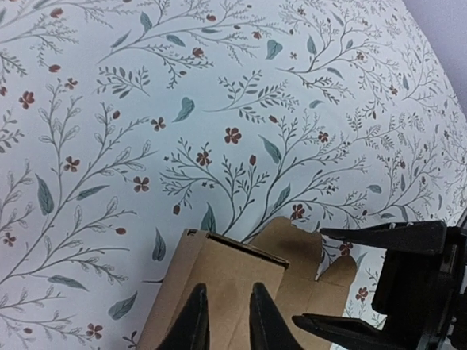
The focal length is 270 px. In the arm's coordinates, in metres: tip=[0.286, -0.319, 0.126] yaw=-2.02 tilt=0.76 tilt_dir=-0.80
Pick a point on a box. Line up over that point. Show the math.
Box: pixel (208, 258)
Spot straight below the gripper: (207, 278)
Offset right in the image: about 0.000 m
Offset up in the image: about 0.011 m
Image right, in the arm's axes = (cos(yaw), sin(yaw)) = (cos(-2.02), sin(-2.02)) = (-0.434, -0.901)
Image up, in the arm's axes = (-sin(yaw), cos(yaw)) = (0.901, -0.434)
Move = offset right * image right + offset up * image up = 0.000 * (-0.434, -0.901) + 0.011 * (0.901, -0.434) = (0.010, -0.005) m
Target = tip + move = (0.286, -0.319) + (0.010, -0.005) = (0.296, -0.324) m
Length of the move = sqrt(0.010^2 + (-0.005)^2) = 0.011 m
Lined up before the move (within 0.02 m)? 0.011 < 0.02, so yes
